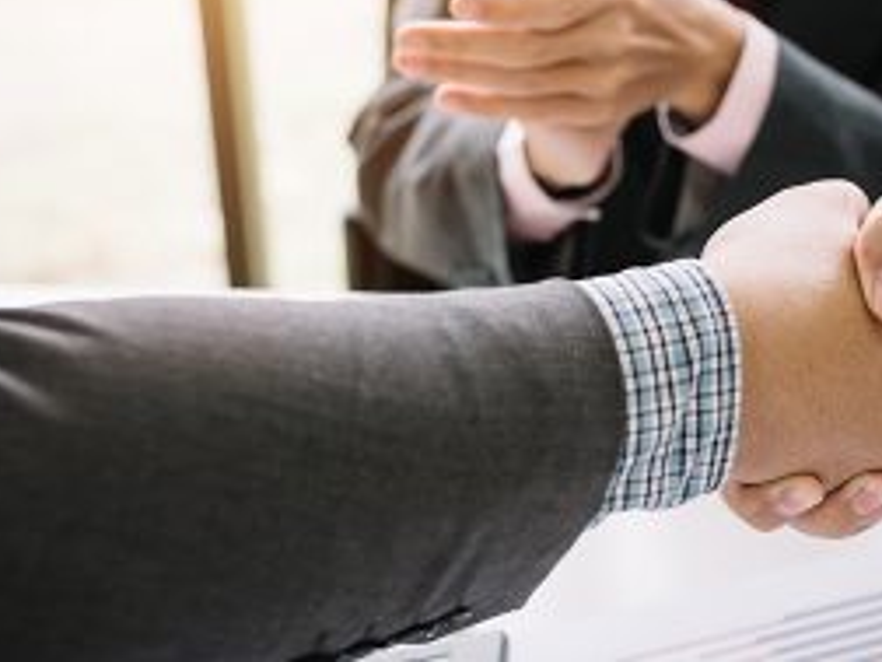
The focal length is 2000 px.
Tell me how far it is between the plaid shirt sleeve at (670,383) and the spot at (260,502). Tell me briefly.
Roughly 15.0 cm.
How far back from the lens is the spot at (365,453)? Tell me briefly.
Roughly 63.8 cm from the viewpoint.
Need depth of the plaid shirt sleeve at (670,383) from the camera. Tell me briefly.
Approximately 69.1 cm.
